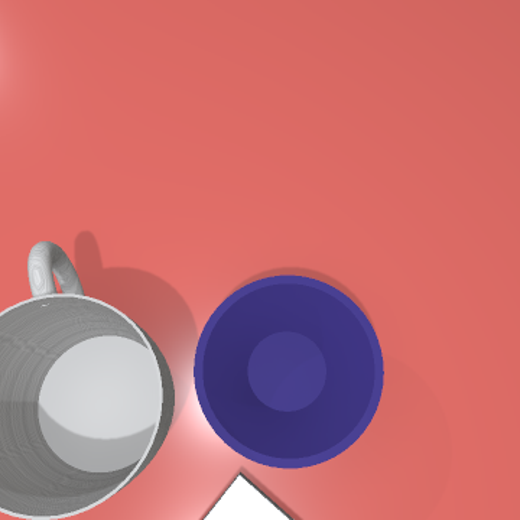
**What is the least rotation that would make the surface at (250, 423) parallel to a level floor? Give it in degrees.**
50 deg

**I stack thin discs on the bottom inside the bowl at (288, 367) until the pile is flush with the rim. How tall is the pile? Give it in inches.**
1.0 inches

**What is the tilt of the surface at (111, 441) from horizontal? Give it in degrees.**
0 deg

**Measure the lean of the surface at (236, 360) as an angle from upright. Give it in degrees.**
40 deg

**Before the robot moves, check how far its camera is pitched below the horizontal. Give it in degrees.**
75 deg

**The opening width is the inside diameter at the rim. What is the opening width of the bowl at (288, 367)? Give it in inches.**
3.2 inches

